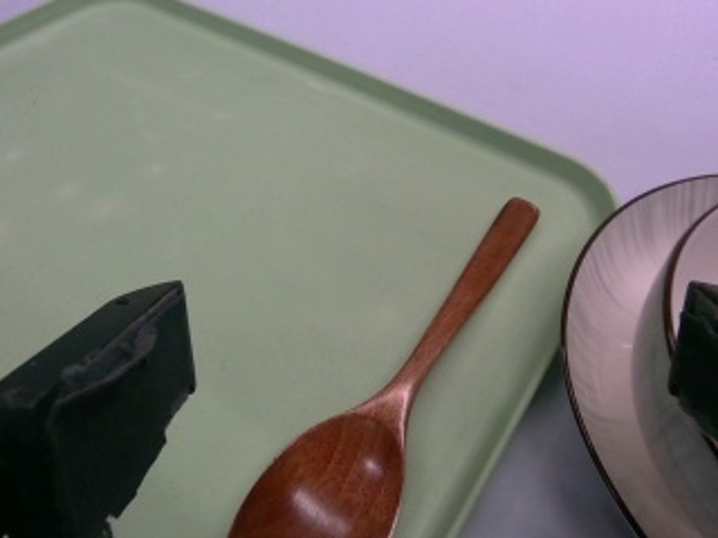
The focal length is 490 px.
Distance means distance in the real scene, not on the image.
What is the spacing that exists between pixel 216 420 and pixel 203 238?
0.084 metres

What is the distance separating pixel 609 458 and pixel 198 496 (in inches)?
4.95

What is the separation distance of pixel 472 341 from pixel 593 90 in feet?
0.600

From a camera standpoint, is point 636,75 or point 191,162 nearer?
point 191,162

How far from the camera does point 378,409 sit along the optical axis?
161 millimetres

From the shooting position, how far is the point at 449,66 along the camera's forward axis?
29.2 cm

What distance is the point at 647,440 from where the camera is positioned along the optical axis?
0.122m

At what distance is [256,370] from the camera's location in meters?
0.183

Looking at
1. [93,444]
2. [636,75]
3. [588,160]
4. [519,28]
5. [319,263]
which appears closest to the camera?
[93,444]

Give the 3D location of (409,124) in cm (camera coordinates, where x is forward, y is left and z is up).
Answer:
(25.8, -2.7, 7.7)

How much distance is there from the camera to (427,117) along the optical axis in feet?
0.841

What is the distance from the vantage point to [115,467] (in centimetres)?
6.9

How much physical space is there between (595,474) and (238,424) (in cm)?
12.2

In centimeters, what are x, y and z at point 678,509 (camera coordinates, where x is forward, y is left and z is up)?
(12.5, -8.5, -6.5)

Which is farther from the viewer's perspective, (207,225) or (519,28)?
(519,28)

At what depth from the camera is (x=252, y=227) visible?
8.76 inches

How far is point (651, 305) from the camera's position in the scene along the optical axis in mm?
119

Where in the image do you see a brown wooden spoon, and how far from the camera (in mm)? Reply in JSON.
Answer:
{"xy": [418, 382], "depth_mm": 168}
